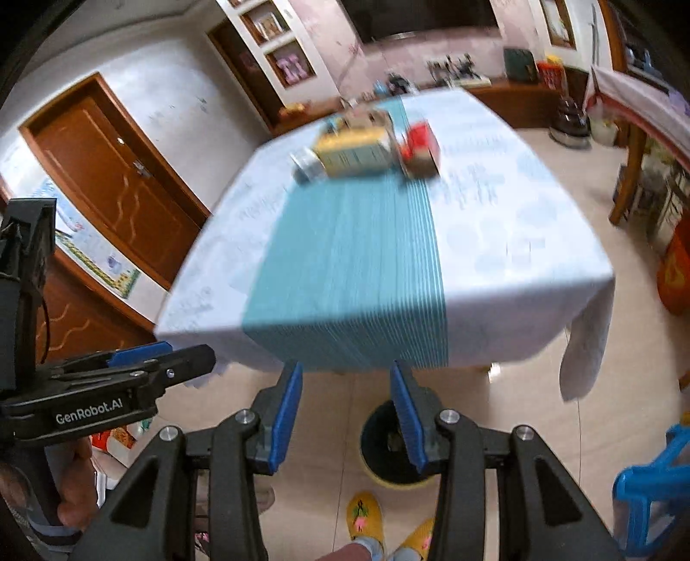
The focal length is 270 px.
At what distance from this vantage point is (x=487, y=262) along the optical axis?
0.21 meters

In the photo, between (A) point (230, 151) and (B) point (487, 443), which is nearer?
(B) point (487, 443)

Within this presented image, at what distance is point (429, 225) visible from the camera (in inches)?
10.20

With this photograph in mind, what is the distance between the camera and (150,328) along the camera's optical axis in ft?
4.99

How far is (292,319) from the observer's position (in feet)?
0.86

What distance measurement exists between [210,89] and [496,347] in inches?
136.27

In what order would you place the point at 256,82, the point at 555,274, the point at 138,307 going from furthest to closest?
the point at 256,82
the point at 138,307
the point at 555,274

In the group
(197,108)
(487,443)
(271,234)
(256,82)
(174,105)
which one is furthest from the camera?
(256,82)

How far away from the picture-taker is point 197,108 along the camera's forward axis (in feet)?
6.29

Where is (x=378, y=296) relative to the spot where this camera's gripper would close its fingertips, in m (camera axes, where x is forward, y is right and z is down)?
(0.106, 0.028, -0.037)

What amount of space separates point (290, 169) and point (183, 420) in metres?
1.29

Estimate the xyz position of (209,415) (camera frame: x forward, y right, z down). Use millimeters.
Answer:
(1028, -640, 554)

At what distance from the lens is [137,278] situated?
146.2 centimetres

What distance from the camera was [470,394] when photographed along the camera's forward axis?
69.3cm

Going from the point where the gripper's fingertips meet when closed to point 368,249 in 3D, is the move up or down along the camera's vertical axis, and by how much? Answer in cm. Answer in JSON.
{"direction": "up", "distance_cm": 8.6}

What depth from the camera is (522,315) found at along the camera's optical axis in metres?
0.20

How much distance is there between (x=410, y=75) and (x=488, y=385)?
82.47 inches

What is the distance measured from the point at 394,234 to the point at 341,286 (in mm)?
80

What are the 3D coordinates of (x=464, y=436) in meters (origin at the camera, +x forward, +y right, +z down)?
(0.065, 0.035, 0.042)

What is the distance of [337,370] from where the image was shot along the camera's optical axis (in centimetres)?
34.7

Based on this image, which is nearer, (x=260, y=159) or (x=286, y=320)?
(x=286, y=320)

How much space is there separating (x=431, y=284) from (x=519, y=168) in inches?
8.48

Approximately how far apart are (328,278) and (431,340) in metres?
0.12

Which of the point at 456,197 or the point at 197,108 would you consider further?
the point at 197,108

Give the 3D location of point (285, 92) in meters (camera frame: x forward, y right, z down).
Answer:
(1.567, -0.474, -1.595)

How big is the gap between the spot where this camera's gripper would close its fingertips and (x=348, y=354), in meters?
0.17

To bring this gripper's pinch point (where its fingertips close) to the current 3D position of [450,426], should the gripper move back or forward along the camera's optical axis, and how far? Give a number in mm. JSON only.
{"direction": "back", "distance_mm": 59}
